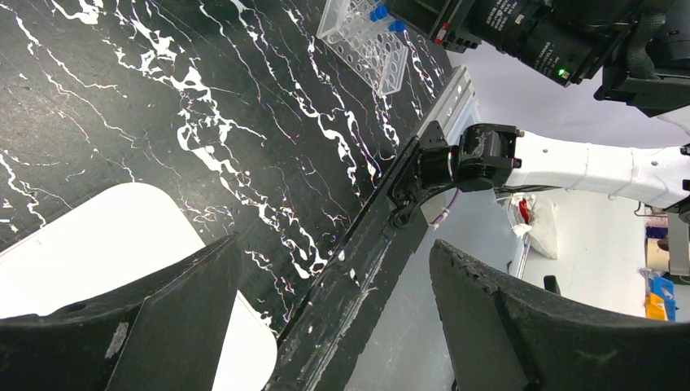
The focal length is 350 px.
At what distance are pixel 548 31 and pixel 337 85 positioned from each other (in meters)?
0.24

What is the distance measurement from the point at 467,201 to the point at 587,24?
48.0cm

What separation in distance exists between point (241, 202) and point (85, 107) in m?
0.14

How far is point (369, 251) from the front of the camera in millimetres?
476

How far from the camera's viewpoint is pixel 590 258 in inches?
100.63

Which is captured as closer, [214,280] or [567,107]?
[214,280]

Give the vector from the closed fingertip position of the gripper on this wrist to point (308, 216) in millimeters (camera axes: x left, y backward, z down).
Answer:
(32, -252, 2)

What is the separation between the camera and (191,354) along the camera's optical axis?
0.10 metres

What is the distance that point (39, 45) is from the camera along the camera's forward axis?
0.767 ft

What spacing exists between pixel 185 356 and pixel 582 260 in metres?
3.13

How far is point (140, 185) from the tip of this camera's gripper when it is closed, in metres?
0.19

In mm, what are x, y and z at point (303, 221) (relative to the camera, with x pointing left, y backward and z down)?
(40, -396, 25)

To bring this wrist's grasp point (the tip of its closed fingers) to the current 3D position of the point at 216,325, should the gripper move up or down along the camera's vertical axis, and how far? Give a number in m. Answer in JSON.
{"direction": "down", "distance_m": 0.025}

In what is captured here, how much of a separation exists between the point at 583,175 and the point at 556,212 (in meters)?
2.91

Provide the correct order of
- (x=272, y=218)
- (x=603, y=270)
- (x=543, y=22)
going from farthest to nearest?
1. (x=603, y=270)
2. (x=272, y=218)
3. (x=543, y=22)

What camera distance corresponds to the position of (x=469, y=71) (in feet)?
2.38

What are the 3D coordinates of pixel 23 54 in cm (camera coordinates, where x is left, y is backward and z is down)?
(20.7, -22.8, -9.4)

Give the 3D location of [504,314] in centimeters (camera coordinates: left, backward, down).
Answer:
(-3.9, -8.2, 2.7)

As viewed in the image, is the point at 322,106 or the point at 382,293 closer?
the point at 322,106

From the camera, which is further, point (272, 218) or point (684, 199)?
point (684, 199)

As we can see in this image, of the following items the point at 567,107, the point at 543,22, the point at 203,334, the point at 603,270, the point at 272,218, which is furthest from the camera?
the point at 603,270

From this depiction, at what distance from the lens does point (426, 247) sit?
0.59m

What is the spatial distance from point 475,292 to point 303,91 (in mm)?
349

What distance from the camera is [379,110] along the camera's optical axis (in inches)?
20.12

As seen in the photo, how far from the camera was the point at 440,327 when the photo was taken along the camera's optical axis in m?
0.61

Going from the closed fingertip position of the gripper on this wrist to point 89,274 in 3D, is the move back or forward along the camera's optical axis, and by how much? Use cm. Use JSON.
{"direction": "forward", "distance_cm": 9.4}

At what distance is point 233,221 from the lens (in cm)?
33.2
